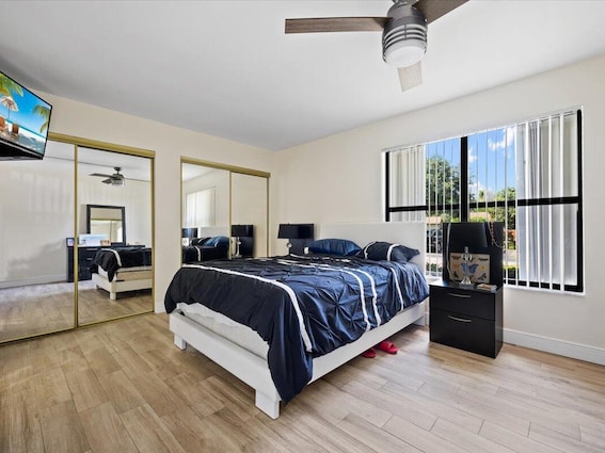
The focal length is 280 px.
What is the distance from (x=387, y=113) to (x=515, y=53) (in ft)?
4.95

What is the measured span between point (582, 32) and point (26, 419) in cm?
473

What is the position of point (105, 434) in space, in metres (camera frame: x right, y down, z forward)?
(-1.13, 1.20, 1.66)

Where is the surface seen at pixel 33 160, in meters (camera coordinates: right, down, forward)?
(-2.98, -0.74, 3.24)

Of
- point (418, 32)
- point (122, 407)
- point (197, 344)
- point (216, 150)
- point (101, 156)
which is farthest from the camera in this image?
point (216, 150)

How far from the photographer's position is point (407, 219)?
365 centimetres

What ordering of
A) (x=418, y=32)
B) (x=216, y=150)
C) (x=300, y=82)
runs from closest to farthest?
(x=418, y=32) → (x=300, y=82) → (x=216, y=150)

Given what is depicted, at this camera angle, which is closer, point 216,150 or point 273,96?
point 273,96

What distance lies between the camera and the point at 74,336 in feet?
10.5

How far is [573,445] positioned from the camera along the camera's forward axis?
1425 millimetres

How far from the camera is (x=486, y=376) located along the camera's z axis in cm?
213

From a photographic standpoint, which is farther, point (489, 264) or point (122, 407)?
point (489, 264)

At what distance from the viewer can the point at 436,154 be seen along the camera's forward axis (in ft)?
11.0

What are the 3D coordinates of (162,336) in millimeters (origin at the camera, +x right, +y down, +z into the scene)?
(-1538, 1219, 3147)

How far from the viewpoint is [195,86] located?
3.04 meters

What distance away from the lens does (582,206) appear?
2.38 m

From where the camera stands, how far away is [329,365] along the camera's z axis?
2.01 metres

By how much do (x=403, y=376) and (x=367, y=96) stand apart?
2897 millimetres

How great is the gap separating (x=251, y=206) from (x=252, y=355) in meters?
3.62

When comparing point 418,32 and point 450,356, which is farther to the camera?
point 450,356

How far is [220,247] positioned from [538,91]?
4650 mm

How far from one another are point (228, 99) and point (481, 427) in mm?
3746

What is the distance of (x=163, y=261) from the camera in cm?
414
